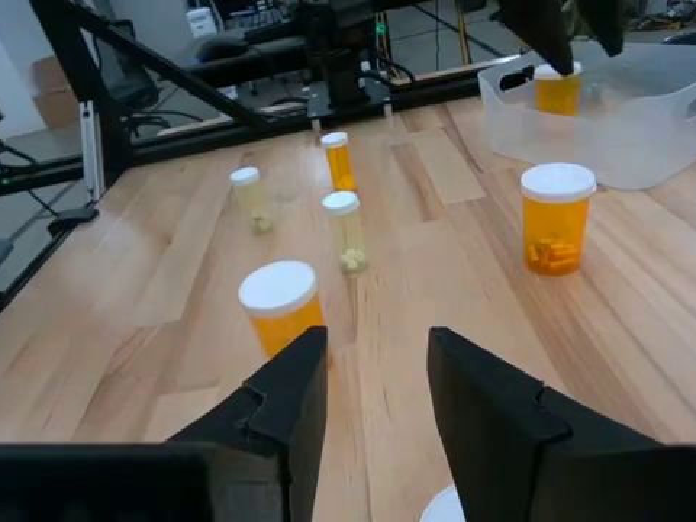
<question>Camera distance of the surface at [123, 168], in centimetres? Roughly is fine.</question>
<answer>72 cm</answer>
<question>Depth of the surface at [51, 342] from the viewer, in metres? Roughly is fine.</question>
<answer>0.38 m</answer>
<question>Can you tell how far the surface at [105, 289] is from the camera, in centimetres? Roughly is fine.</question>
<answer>43 cm</answer>
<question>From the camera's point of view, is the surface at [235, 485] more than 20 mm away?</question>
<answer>Yes</answer>
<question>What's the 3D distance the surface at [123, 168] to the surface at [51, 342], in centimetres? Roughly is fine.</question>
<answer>41 cm</answer>
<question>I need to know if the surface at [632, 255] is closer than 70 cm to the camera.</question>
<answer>Yes</answer>
